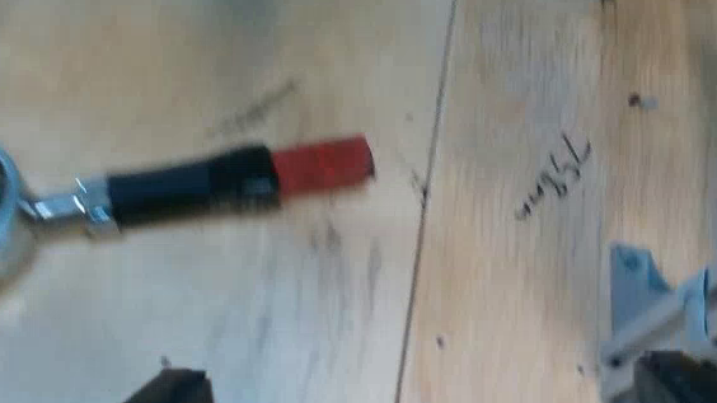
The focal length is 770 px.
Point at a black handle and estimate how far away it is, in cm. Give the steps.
Pixel: (238, 178)
Opposite edges: (110, 197), (276, 174)
Apparent span = √((276 - 110)² + (197 - 174)²) = 168 px
True span ≈ 7.2 cm
Distance = focal length · true span / apparent span = 770 · 7.2 / 168 = 33.0 cm
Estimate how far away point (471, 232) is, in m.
0.39
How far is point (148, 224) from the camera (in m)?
0.35
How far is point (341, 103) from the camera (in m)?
0.41
